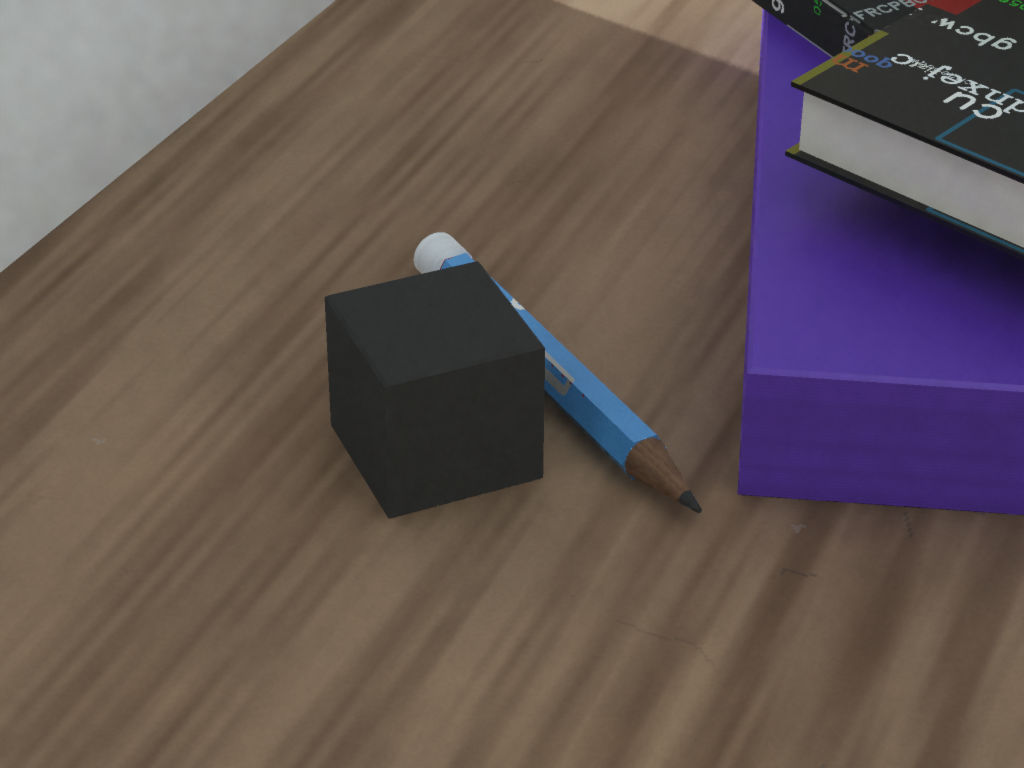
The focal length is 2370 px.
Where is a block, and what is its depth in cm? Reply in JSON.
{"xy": [435, 388], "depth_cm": 38.5}
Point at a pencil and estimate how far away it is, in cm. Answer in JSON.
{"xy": [582, 393], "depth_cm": 41.2}
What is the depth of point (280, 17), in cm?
53.1
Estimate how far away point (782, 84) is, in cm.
46.5
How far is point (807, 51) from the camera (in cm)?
47.6
